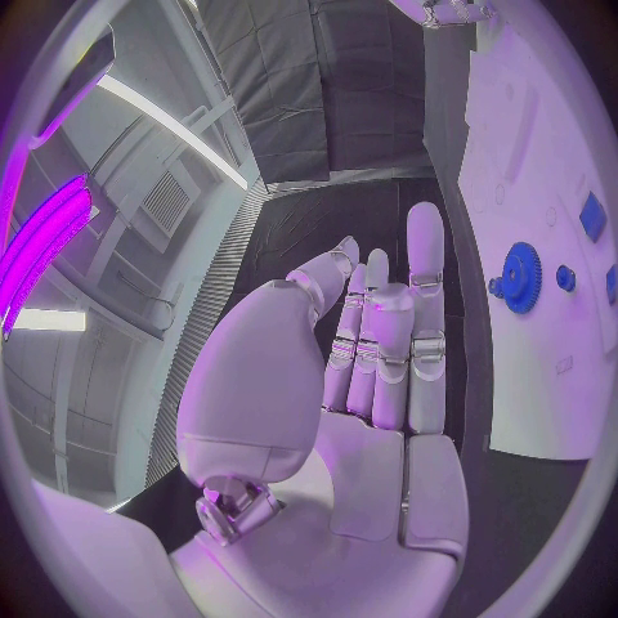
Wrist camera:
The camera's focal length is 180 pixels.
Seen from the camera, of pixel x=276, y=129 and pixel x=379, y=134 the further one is pixel x=276, y=129.
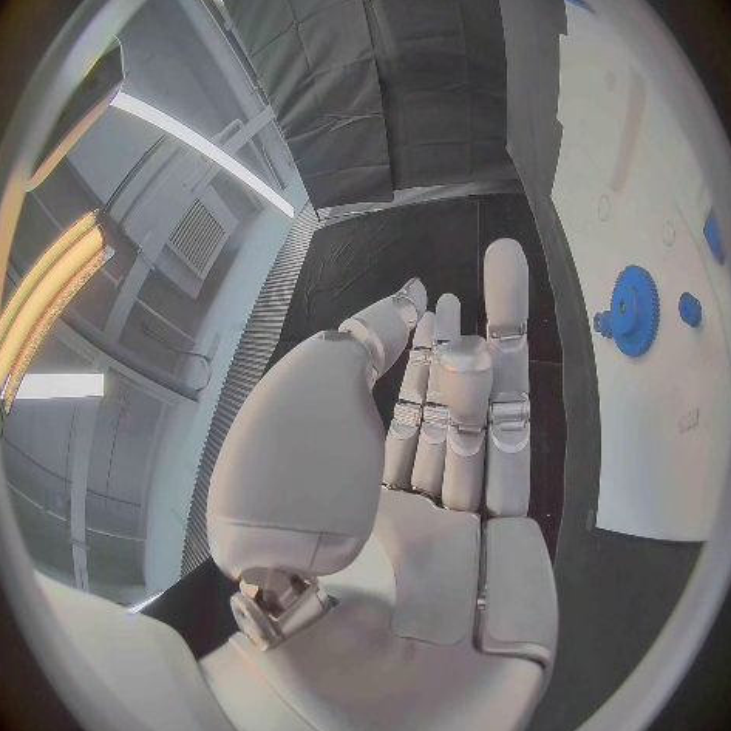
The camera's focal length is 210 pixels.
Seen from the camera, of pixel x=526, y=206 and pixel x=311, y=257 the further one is pixel x=311, y=257.
